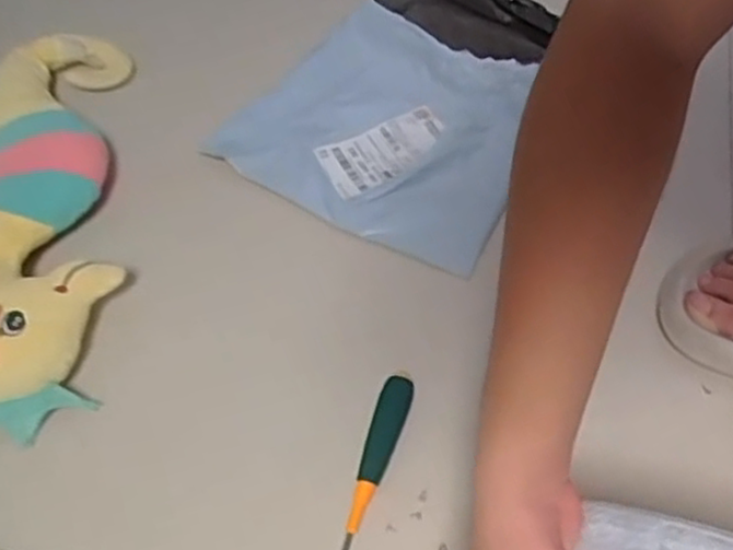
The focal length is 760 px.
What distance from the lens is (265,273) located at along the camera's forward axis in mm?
713

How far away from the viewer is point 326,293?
715 millimetres

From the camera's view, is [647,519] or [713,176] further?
[713,176]

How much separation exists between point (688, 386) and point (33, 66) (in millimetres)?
715

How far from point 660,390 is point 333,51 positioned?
1.597 feet

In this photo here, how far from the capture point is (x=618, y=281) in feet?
1.278

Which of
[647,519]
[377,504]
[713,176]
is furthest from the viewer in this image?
[713,176]

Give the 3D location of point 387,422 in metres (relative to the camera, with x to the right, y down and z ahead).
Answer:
(0.019, 0.112, 0.582)

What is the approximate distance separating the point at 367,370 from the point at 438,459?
0.496ft

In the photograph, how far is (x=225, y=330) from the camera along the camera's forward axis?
0.713m

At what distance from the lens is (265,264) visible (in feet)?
2.343

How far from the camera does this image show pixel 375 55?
819 millimetres

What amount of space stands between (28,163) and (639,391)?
22.01 inches

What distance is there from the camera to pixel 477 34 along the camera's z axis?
823 mm

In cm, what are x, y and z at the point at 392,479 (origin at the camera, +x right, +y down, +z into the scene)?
(2.1, 15.1, 56.5)

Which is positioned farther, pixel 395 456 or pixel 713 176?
pixel 713 176

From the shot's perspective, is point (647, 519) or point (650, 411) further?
point (650, 411)

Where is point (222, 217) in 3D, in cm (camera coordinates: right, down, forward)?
(-12.8, -5.3, 73.4)

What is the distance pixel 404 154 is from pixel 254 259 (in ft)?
0.573

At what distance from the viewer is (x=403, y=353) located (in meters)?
0.701

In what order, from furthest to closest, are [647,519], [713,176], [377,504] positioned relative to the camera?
[713,176] > [377,504] > [647,519]

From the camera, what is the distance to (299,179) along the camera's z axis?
0.741 meters

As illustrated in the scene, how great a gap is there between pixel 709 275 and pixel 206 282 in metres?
0.437
